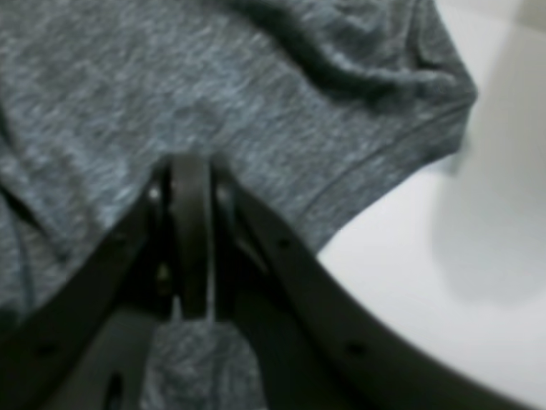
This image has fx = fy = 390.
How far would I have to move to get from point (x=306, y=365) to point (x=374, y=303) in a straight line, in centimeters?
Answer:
It comes to 12.8 cm.
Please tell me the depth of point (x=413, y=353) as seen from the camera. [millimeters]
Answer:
Depth: 60 mm.
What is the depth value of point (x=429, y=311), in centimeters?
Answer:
Approximately 19.4 cm.
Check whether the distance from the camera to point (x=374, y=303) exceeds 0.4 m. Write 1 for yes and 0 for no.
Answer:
0
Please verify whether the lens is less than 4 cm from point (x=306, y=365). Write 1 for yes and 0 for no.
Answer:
0
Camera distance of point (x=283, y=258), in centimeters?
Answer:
7.8 cm from the camera.
